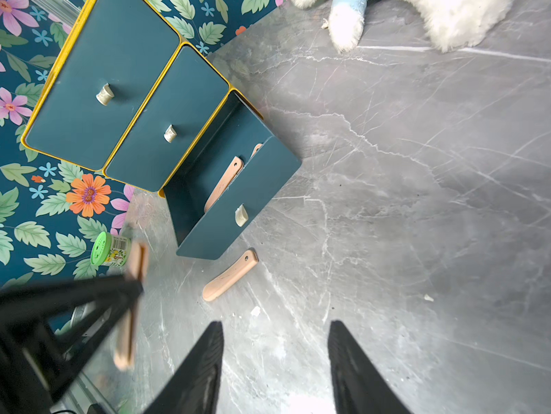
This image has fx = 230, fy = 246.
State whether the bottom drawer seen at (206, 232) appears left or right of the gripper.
It's left for the bottom drawer seen at (206, 232).

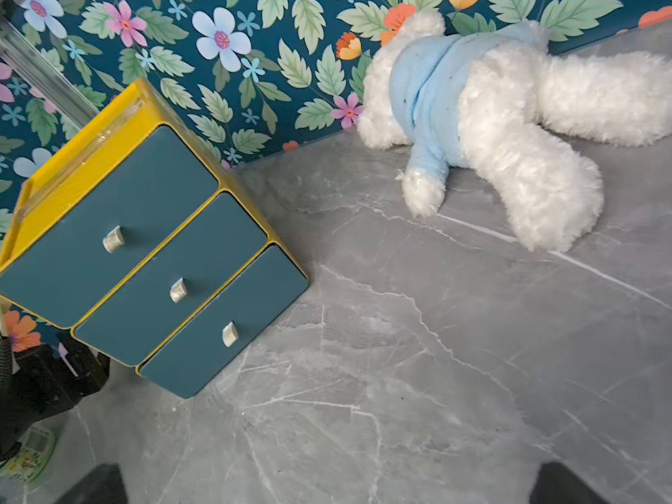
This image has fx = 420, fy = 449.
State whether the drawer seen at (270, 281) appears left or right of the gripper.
It's left for the drawer seen at (270, 281).

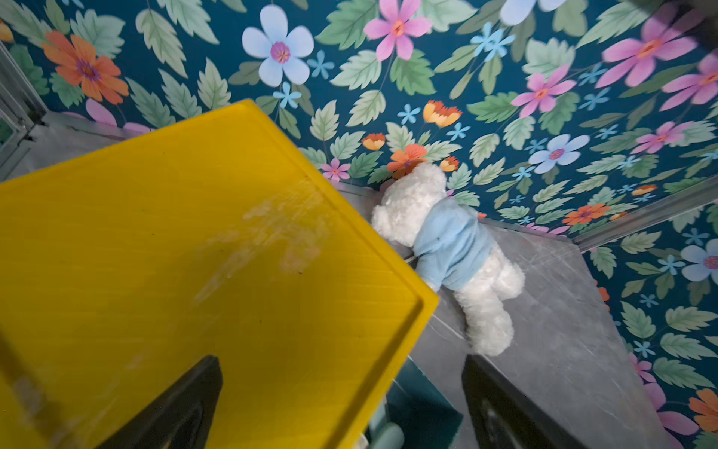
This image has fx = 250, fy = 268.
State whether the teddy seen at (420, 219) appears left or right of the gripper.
It's right for the teddy seen at (420, 219).

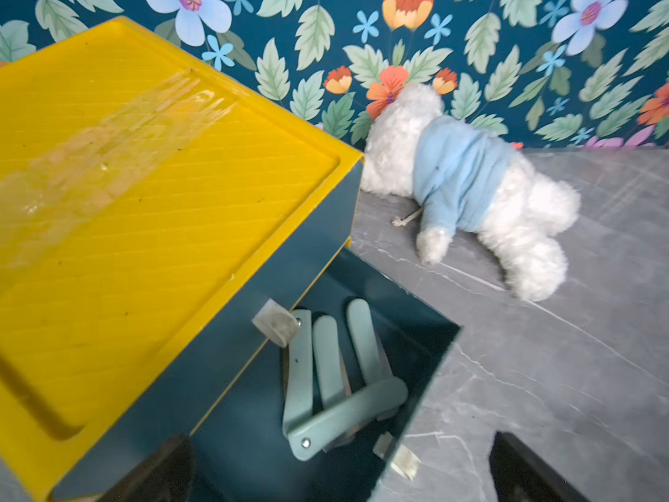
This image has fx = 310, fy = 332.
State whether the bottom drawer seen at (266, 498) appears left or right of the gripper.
It's left for the bottom drawer seen at (266, 498).

